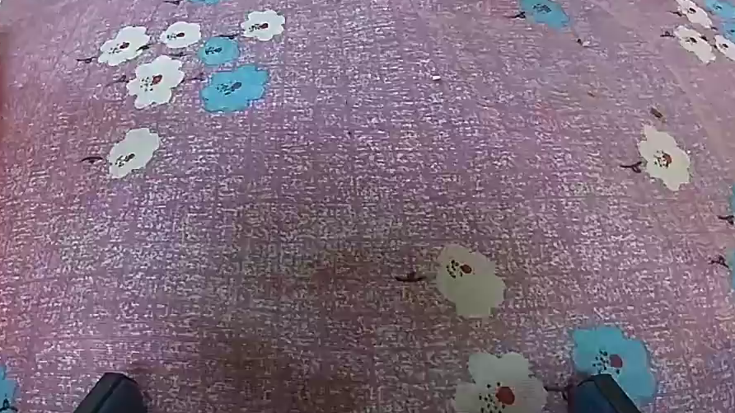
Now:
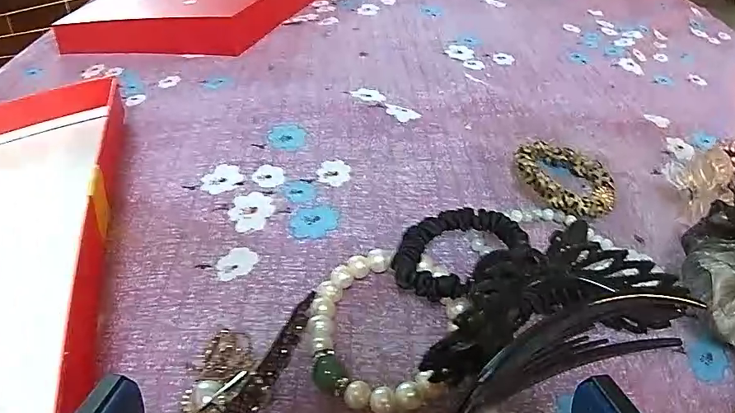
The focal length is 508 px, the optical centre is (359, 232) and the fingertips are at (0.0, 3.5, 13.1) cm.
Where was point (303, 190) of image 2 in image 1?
[222, 47]
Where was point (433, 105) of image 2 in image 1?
out of view
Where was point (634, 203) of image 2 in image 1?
[645, 67]
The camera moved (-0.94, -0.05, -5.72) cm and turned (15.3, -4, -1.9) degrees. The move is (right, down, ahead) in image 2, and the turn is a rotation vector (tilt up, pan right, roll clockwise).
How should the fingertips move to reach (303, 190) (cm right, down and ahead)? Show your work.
Match in image 1: (222, 47)
Lens distortion: too large to triangulate
Depth ~ 26.0 cm
Right of the camera = (x - centre x) * depth / focal length = (303 - 359) * 26.0 / 508 = -2.9 cm
Down from the camera = (y - centre y) * depth / focal length = (190 - 232) * 26.0 / 508 = -2.1 cm
Offset = (right, down, depth) - fingertips = (-2.9, -2.1, 26.0) - (0.0, 3.5, 13.1) = (-2.9, -5.6, 12.9) cm
Between the fingers? no
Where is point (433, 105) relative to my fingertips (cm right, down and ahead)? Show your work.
Match in image 1: out of view, so can't triangulate
Depth ~ 32.2 cm
Right of the camera ~ 4.8 cm
Down from the camera ~ -8.3 cm
Offset = (right, down, depth) - fingertips = (4.8, -8.3, 32.2) - (0.0, 3.5, 13.1) = (4.8, -11.8, 19.1) cm
Between the fingers? no
